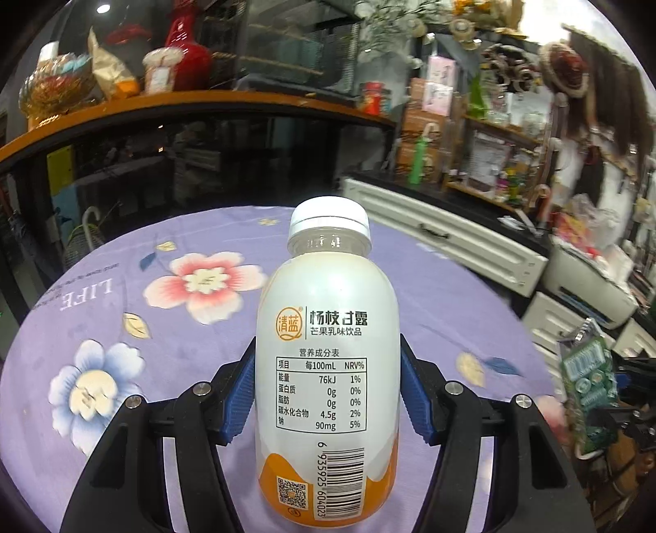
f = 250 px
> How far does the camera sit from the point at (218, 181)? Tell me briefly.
Seen from the camera, the point at (218, 181) lies at a depth of 1.559 meters.
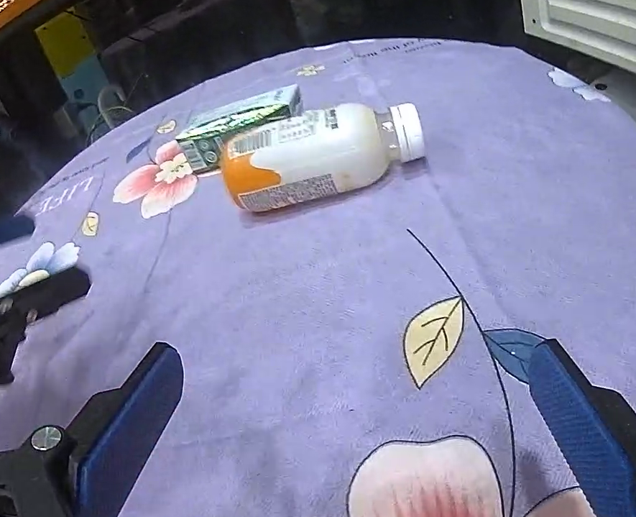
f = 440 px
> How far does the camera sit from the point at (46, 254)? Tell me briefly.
Seen from the camera, the point at (46, 254) lies at a depth of 0.416 meters.
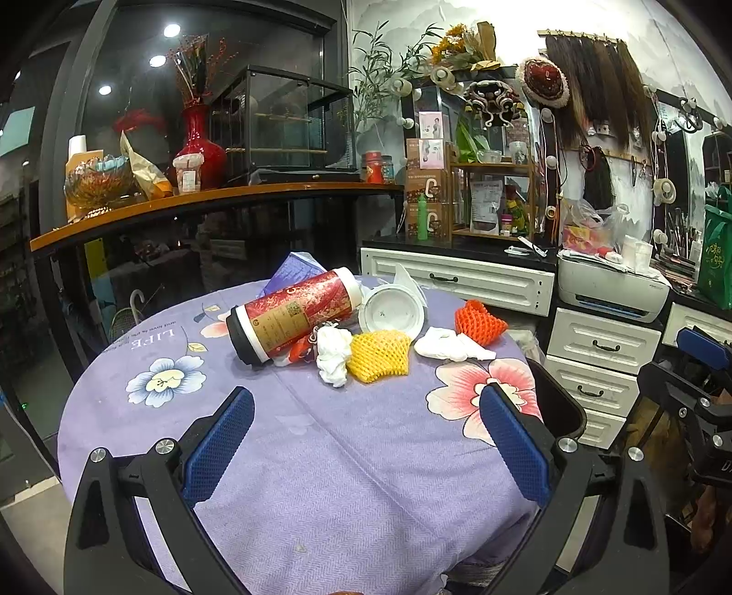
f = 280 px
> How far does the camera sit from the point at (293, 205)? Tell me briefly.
Seen from the camera, the point at (293, 205) lies at a depth of 2.045 meters.
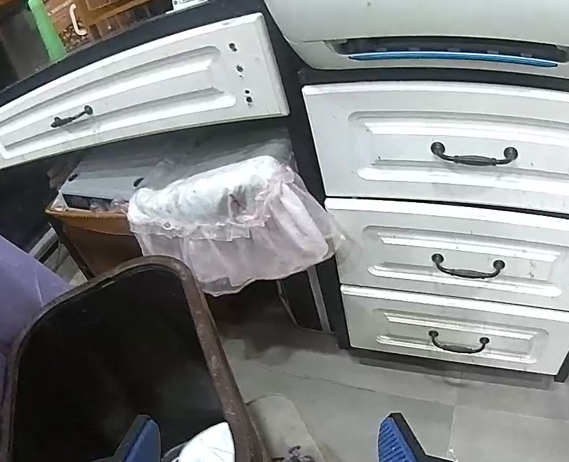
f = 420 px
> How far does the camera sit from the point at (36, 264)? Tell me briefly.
Seen from the camera, the point at (36, 264) lies at a depth of 0.432 meters.
